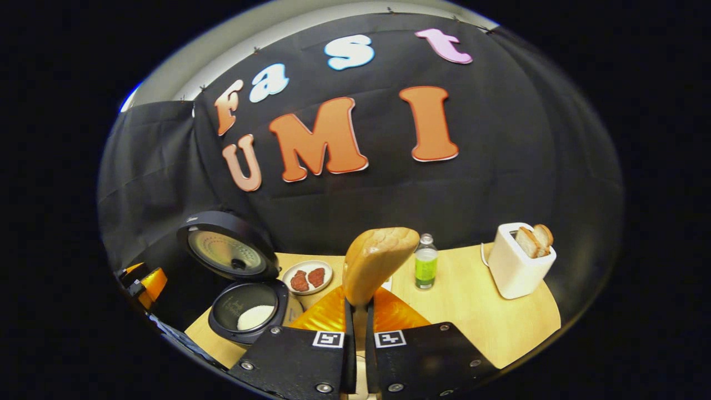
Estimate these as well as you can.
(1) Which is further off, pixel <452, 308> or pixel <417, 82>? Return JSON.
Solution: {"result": "pixel <417, 82>"}
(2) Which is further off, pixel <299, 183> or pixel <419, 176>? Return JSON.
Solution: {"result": "pixel <299, 183>"}
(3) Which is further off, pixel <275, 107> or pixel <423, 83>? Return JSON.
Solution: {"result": "pixel <275, 107>"}
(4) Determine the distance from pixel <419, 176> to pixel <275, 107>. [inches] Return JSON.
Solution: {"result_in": 25}
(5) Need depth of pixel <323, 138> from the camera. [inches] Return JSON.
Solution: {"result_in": 24}
